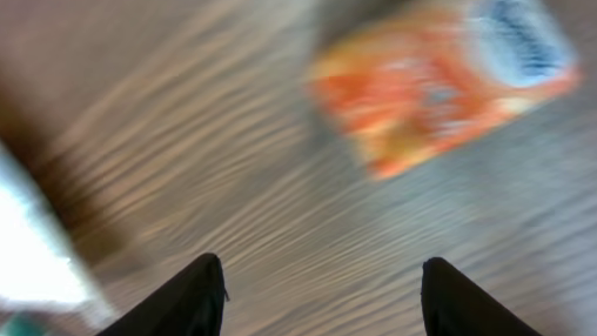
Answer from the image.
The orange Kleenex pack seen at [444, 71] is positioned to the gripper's right.
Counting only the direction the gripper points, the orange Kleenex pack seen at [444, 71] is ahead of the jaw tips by 5.7 cm.
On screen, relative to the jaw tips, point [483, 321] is lower.
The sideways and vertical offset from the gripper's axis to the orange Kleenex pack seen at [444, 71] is 4.1 cm right and 3.7 cm up.
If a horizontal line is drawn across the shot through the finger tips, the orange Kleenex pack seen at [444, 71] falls above it.
